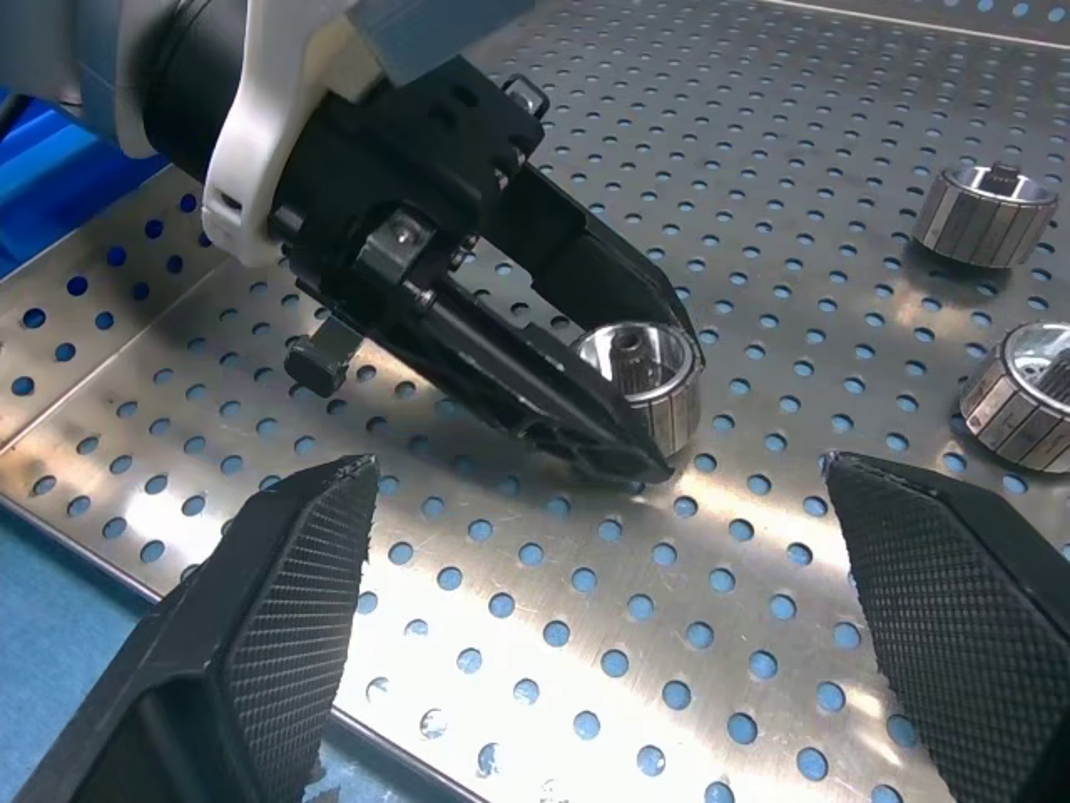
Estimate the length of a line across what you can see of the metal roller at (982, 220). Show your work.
Actual span ≈ 3.4 cm
Endpoints: (962, 261), (1010, 165)
Span in pixels = √((1010 − 962)² + (261 − 165)²) = 107 px
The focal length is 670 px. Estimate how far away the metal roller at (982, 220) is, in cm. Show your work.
Depth = focal length × actual span / span in pixels = 670 × 3.4 / 107 = 21.3 cm
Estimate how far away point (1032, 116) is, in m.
0.294
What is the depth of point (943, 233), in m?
0.225
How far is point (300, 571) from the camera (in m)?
0.073
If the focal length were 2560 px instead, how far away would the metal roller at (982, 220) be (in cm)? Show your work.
Depth = focal length × actual span / span in pixels = 2560 × 3.4 / 107 = 81.3 cm
